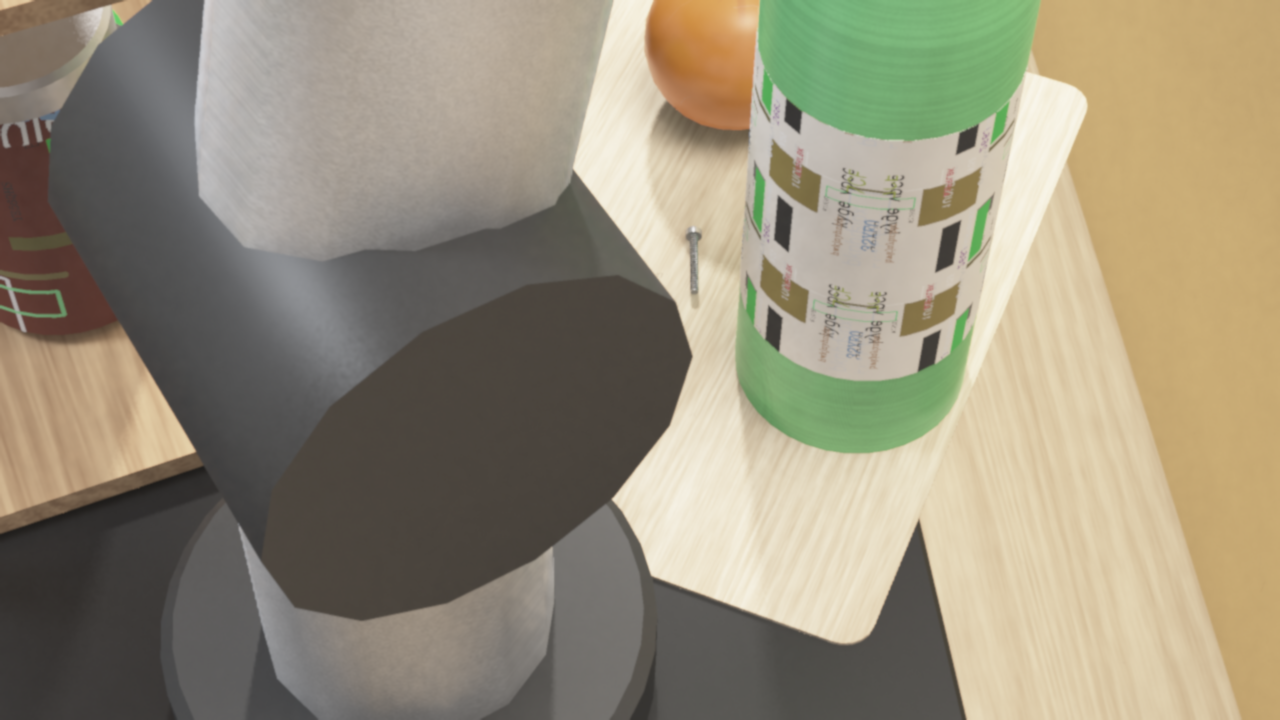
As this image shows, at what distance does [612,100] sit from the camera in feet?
2.78

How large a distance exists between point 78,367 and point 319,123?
32.0 centimetres

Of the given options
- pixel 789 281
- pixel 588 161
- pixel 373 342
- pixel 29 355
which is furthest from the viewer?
pixel 588 161

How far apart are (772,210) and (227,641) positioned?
0.20 meters

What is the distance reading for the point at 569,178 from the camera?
52.9cm

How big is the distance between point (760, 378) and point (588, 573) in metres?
0.10

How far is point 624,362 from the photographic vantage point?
53.0 cm

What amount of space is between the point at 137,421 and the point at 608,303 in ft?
0.95

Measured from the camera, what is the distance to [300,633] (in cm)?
62.1

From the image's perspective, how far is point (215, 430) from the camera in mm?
511

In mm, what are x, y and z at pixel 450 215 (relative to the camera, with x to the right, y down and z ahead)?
(-39, -30, 489)

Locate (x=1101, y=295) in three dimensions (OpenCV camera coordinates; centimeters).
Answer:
(34.0, -4.7, 173.8)

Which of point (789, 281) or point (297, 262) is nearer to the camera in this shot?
point (297, 262)

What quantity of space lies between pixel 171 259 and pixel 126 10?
367mm

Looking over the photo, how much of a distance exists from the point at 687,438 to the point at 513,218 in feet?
0.88

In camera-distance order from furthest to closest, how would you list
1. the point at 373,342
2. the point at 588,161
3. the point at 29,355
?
the point at 588,161
the point at 29,355
the point at 373,342

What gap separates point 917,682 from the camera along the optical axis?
2.328 feet

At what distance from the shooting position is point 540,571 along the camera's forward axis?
63.5 centimetres

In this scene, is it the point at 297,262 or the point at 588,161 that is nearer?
the point at 297,262

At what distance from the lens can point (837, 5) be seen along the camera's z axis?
608mm

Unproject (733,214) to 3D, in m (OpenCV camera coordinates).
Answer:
(0.032, -0.050, 0.816)

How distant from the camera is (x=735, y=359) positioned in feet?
2.55
